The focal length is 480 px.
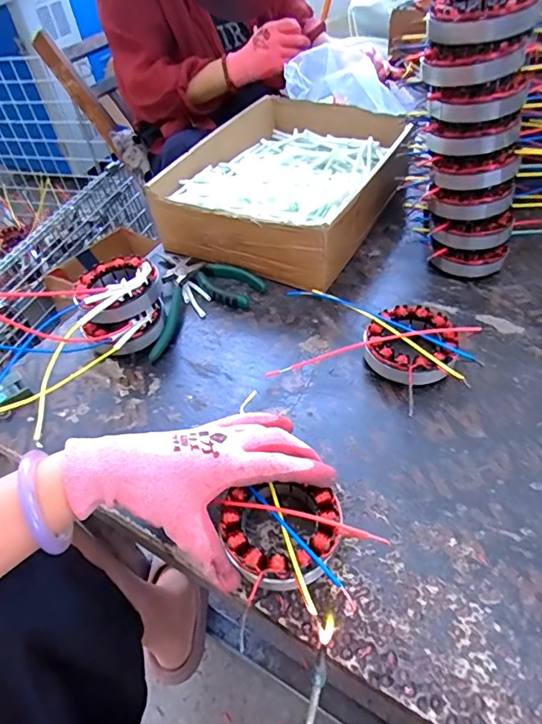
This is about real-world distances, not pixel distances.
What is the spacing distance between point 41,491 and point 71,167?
1334mm

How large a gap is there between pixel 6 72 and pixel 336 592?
4.673 feet

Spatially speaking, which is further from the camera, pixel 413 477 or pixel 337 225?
pixel 337 225

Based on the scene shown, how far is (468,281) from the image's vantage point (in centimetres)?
55.0

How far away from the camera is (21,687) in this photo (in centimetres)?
31.9

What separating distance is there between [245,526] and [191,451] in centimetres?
8.5

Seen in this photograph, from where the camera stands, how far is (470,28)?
1.265ft

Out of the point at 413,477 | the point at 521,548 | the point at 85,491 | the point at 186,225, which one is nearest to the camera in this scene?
the point at 85,491

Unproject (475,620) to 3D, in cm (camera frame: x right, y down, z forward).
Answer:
(13.4, 16.9, 31.2)

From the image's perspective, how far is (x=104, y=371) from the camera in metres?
0.49

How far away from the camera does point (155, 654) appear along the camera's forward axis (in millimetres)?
623

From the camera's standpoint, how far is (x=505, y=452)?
15.54 inches

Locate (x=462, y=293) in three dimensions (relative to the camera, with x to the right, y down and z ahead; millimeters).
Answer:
(215, -77, 537)

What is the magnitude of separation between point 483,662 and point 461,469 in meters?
0.14

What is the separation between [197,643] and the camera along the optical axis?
2.137 ft

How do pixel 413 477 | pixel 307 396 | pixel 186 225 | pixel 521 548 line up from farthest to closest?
pixel 186 225 > pixel 307 396 > pixel 413 477 > pixel 521 548

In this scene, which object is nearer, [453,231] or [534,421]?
[534,421]

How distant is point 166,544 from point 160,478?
86mm

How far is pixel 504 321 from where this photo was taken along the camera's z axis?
0.50 meters

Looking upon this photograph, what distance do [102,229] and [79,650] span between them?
1.12 meters

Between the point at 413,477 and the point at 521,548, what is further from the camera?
the point at 413,477

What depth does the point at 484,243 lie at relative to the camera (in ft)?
1.68

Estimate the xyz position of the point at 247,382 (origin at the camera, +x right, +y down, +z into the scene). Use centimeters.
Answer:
(-2.3, 2.0, 46.9)
